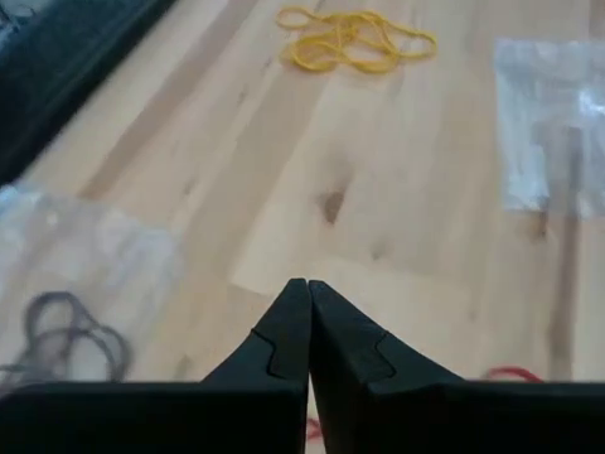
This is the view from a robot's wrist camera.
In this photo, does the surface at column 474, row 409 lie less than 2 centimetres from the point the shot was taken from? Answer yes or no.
no
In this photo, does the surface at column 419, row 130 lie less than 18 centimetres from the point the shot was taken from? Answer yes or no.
no
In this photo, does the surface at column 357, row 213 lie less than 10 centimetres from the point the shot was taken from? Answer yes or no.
no
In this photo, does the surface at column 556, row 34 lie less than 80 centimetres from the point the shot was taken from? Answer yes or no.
yes
